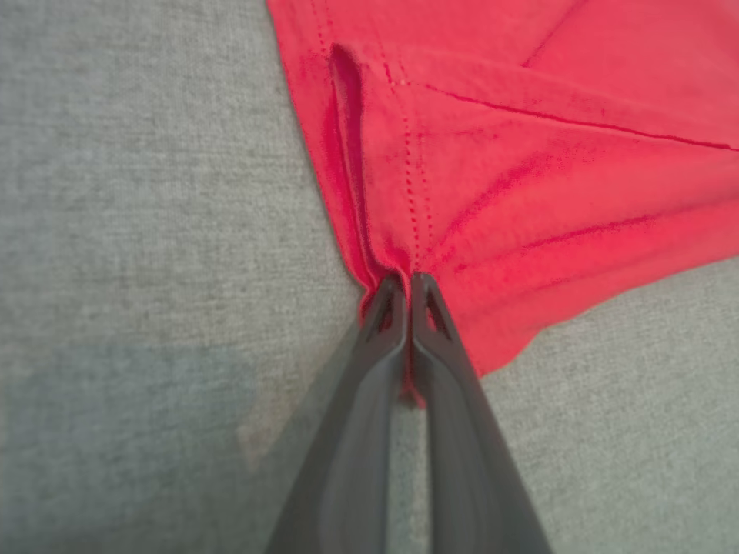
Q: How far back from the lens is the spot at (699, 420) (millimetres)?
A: 128
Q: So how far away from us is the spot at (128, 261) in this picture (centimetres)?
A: 8.0
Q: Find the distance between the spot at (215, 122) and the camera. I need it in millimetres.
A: 89
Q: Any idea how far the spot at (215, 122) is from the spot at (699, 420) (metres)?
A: 0.186
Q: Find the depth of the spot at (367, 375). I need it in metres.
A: 0.072
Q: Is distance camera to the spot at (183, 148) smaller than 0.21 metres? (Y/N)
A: Y.
